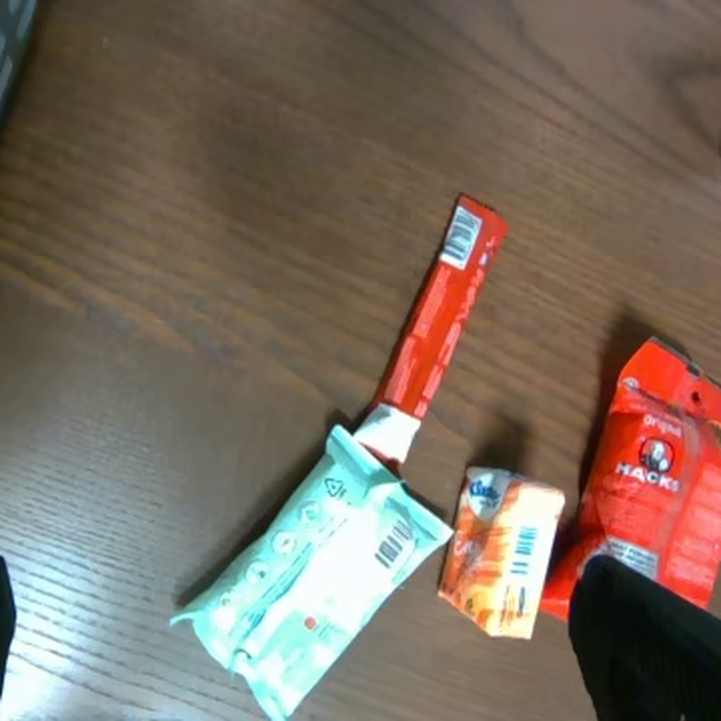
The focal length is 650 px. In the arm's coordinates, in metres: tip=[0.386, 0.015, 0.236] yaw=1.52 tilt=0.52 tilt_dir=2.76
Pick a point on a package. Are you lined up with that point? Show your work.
Package: pixel (675, 461)
Where the gripper would land: (197, 438)
Offset right in the picture ≈ 0.243 m
Offset up in the picture ≈ -0.009 m
Picture right, in the arm's axes = (cos(yaw), sin(yaw)) = (cos(1.52), sin(1.52)) = (0.051, 0.999)
Picture up, in the arm's axes = (-sin(yaw), cos(yaw)) = (-0.999, 0.051)
Move = offset right · picture right + offset up · picture up = 0.243 · (0.051, 0.999) + (-0.009) · (-0.999, 0.051) = (0.021, 0.242) m
New position = tip + move = (0.386, 0.015) + (0.021, 0.242) = (0.407, 0.257) m
Length of the move = √(0.021² + 0.242²) = 0.243 m
Lined up (within 0.02 m)? 0.243 ≥ 0.02, so no
